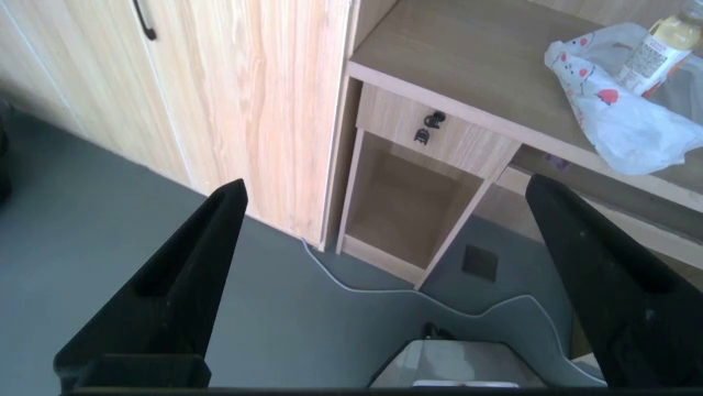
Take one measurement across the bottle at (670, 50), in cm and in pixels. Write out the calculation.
Actual size ≈ 6.6 cm
Opposite edges: (649, 31), (682, 61)
Size in pixels = √((682 - 649)² + (61 - 31)²) = 45 px
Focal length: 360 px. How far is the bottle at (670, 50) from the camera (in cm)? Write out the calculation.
Depth = focal length · actual size / size in pixels = 360 · 6.6 / 45 = 52.8 cm
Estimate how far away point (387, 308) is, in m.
1.05
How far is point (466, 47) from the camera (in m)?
0.66
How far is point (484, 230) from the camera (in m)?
1.23
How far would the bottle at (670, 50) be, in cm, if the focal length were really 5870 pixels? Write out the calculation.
Depth = focal length · actual size / size in pixels = 5870 · 6.6 / 45 = 860.9 cm
